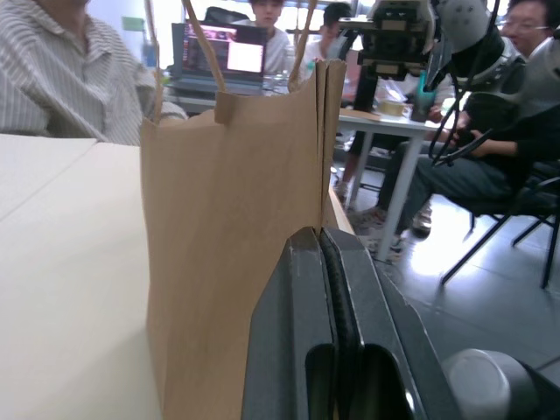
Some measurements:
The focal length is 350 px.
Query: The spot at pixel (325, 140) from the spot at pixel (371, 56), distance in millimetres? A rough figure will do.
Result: 309 mm
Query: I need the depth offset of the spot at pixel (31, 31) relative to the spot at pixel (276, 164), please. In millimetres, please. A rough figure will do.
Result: 626 mm
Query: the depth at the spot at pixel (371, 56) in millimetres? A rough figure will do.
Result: 356 mm
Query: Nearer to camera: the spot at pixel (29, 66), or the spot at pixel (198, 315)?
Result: the spot at pixel (198, 315)
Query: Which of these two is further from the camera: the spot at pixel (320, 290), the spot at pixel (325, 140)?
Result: the spot at pixel (325, 140)
